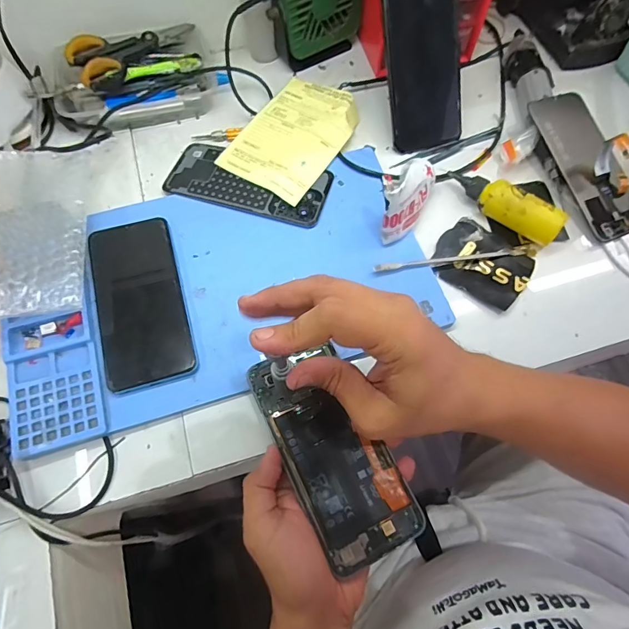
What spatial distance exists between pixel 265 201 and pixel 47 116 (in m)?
0.26

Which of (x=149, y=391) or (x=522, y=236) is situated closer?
(x=149, y=391)

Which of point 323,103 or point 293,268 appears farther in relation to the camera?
point 323,103

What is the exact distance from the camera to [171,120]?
477mm

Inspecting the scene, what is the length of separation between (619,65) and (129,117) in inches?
23.19

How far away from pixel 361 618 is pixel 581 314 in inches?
14.56

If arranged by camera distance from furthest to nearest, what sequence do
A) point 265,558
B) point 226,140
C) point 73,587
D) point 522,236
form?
point 226,140, point 522,236, point 73,587, point 265,558

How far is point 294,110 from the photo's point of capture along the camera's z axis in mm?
465

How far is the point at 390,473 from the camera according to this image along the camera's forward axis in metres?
0.31

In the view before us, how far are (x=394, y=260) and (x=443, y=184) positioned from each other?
0.12m

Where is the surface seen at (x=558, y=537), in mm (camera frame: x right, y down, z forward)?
(265, 242, 423)

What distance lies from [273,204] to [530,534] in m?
0.45

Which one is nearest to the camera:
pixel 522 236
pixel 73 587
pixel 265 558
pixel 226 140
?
pixel 265 558

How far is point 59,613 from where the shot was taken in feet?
0.97

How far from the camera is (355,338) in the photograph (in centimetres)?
21.4

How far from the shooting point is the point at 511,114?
0.48m

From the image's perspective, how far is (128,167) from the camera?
45.4 cm

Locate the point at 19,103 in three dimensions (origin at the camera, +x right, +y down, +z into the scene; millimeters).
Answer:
(-299, -213, 432)

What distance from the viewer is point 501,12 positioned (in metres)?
0.56

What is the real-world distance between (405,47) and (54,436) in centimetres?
48.1

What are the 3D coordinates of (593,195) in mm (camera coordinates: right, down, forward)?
(292, -124, 422)

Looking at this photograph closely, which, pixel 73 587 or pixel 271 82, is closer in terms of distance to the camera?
pixel 73 587

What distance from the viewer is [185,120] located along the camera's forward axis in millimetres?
478
